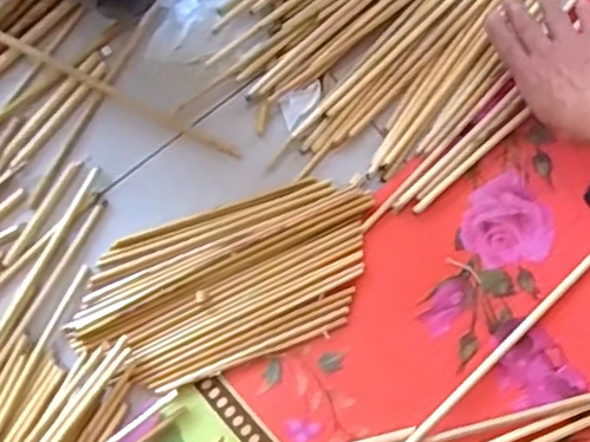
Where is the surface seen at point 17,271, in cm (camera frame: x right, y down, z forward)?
(-25.1, 4.5, 66.1)

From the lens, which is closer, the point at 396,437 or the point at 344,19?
the point at 396,437

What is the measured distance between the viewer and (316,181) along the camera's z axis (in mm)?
674

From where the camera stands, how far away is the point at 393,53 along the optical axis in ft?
2.28

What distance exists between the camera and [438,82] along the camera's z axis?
0.69 meters

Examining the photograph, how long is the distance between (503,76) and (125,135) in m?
0.36

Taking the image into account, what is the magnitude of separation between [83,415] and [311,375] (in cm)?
20.2

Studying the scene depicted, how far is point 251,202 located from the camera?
26.28 inches

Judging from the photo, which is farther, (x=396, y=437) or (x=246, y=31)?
(x=246, y=31)

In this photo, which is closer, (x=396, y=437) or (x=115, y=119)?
(x=396, y=437)

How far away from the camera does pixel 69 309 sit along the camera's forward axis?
2.150ft

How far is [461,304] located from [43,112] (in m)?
0.42

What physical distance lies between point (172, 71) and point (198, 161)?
0.09 m

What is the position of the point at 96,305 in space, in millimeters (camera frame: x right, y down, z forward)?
(-177, 76, 652)

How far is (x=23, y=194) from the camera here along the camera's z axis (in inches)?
26.55

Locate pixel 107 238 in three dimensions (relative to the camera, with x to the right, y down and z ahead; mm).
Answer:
(-172, 16, 668)

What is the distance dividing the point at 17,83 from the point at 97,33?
9.0cm

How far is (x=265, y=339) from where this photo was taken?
638mm

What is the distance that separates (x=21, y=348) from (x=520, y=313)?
1.451 ft

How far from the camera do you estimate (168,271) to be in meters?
0.65

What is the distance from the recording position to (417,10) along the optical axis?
0.70 metres
